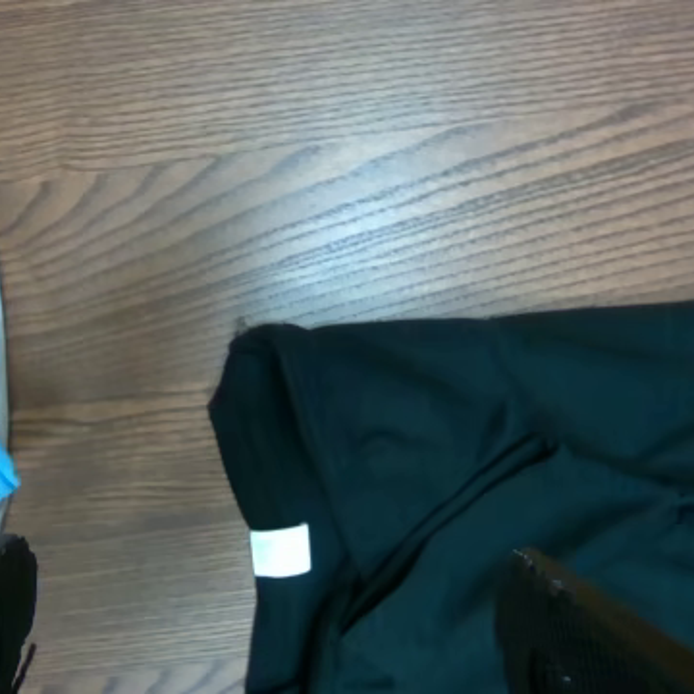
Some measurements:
The approach-axis offset between the TCP and the white tag located at (278, 546) is 18.8 centimeters.
The dark fabric located at (646, 440) is positioned to the gripper's right.
The off-center distance of the white tag located at (278, 546) from the gripper centerline is 0.5 centimeters to the right.
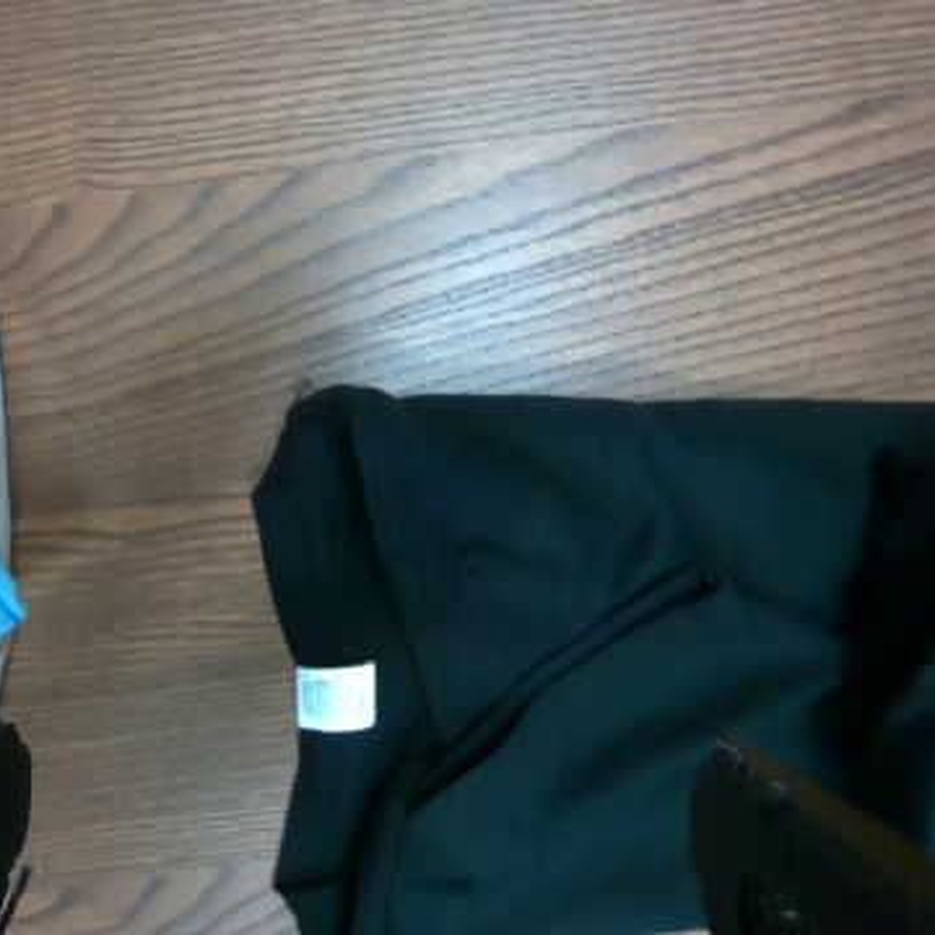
The approach-axis offset between the TCP and the white tag located at (331, 689) is 16.9 centimeters.
The white tag located at (331, 689) is positioned to the gripper's left.
The off-center distance of the dark fabric located at (840, 583) from the gripper centerline is 18.9 centimeters to the right.
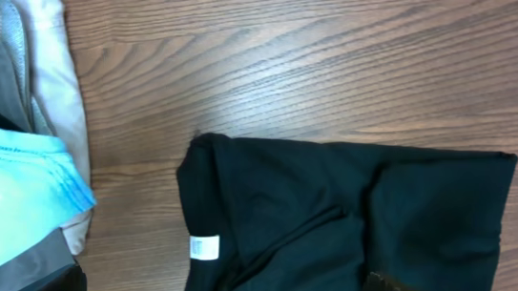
The approach-axis offset between the TCP and the white tag located at (202, 244) is 20.2 centimeters.
The white tag located at (202, 244) is positioned to the gripper's left.
The off-center distance of the dark fabric located at (325, 213) from the gripper centerline is 10.9 centimeters to the right.
